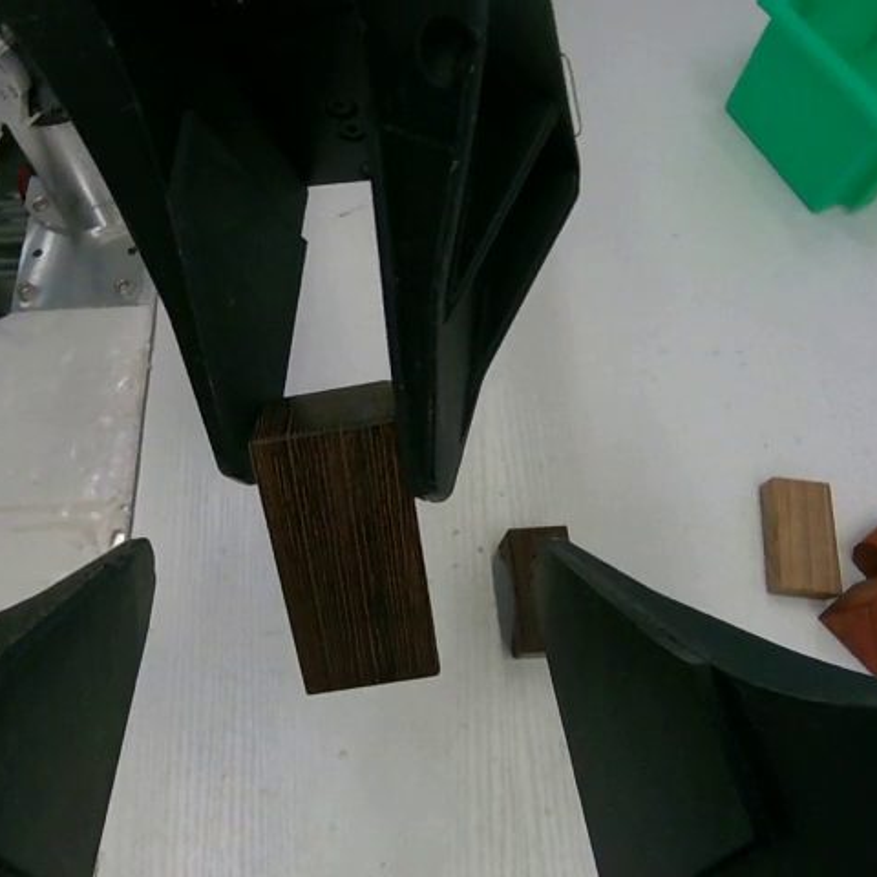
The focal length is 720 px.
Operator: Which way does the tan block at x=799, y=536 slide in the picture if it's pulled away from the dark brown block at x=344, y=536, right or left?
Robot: Right.
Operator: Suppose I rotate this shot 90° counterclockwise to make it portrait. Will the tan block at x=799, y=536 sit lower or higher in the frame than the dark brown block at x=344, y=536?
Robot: Higher.
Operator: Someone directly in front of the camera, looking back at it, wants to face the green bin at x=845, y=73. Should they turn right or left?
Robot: Left.
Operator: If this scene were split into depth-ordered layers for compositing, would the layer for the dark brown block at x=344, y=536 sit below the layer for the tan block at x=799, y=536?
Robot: No.
